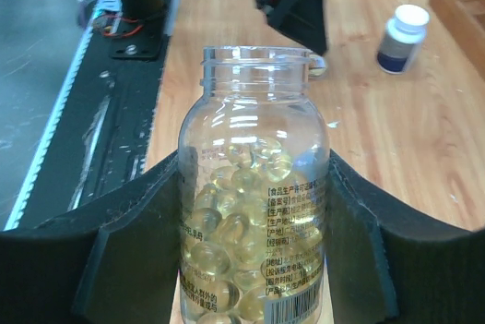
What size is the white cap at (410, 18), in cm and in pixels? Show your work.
Actual span ≈ 4.2 cm
Edges: (395, 18), (429, 18)
Span in the image = 429 − 395 = 34 px
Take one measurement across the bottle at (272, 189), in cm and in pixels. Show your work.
Actual span ≈ 4.4 cm
Edges: (181, 189), (325, 189)
Span in the image = 325 − 181 = 144 px
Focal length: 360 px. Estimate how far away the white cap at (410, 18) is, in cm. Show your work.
Depth = focal length × actual span ÷ span in the image = 360 × 4.2 ÷ 34 = 44.5 cm
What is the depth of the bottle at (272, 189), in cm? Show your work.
Depth = focal length × actual span ÷ span in the image = 360 × 4.4 ÷ 144 = 11.0 cm
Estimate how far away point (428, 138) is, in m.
0.45
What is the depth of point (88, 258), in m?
0.06
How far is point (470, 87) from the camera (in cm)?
49.4
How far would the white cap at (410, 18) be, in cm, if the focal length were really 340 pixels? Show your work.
Depth = focal length × actual span ÷ span in the image = 340 × 4.2 ÷ 34 = 42.0 cm
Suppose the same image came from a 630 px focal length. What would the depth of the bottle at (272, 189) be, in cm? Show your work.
Depth = focal length × actual span ÷ span in the image = 630 × 4.4 ÷ 144 = 19.2 cm
